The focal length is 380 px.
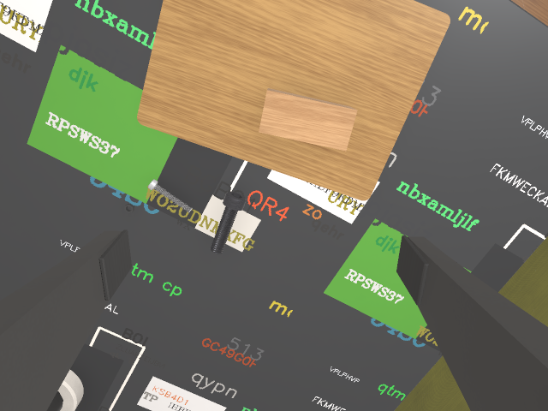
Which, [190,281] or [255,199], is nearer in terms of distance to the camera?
[255,199]

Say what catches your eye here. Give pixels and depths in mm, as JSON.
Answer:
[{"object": "block", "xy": [307, 119], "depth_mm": 375}, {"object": "bolt", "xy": [227, 220], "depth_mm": 443}]

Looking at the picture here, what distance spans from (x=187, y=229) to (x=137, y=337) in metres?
0.181

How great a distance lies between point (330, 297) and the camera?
0.497 meters

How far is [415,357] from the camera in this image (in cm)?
52.8

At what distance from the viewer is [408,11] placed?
383mm

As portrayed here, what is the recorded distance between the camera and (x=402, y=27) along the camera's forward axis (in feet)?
1.272

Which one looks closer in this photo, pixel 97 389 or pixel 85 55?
pixel 85 55

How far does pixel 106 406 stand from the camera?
0.563 m

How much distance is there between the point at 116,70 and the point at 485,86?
39.6cm

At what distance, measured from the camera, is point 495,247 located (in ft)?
1.547

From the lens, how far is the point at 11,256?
48.2 cm

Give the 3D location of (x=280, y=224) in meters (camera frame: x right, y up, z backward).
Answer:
(0.008, -0.024, -0.464)

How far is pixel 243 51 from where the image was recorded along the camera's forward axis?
15.62 inches

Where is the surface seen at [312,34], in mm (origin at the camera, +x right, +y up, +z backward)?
(39, 176, -391)

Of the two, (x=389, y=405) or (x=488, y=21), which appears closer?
(x=488, y=21)

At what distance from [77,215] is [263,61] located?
0.287 m

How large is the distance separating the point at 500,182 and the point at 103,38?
0.469m
